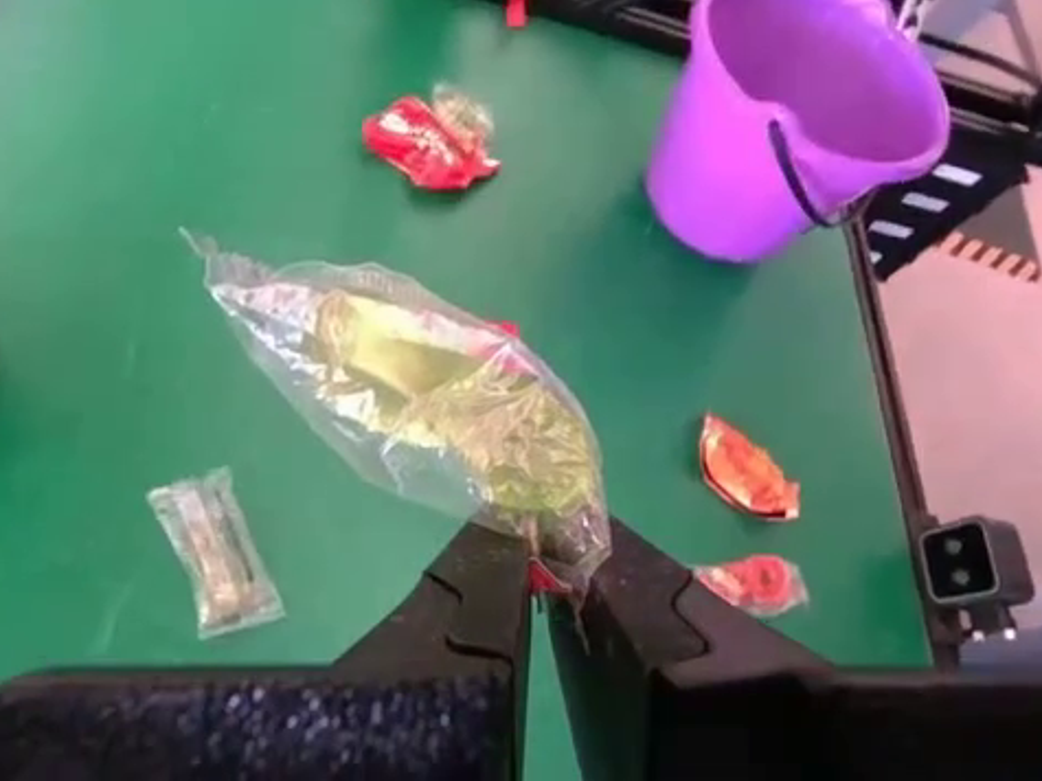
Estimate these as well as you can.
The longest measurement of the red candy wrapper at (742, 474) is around 3 in.
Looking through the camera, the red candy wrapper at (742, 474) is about 16 in away.
